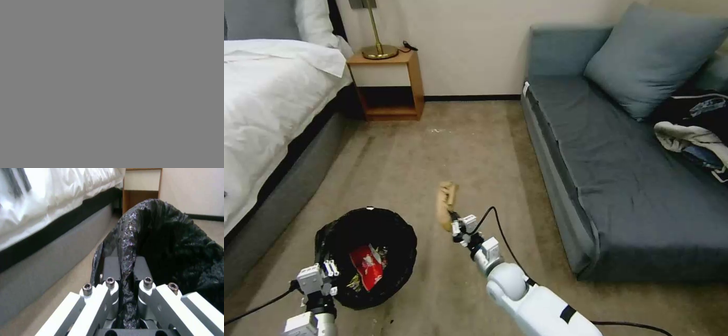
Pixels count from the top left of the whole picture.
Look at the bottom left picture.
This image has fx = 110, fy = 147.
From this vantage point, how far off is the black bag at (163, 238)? 18.6 centimeters
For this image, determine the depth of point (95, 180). 78.2 centimeters
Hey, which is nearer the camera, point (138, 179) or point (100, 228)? Point (100, 228)
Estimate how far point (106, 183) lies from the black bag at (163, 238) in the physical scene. 85.9 centimeters
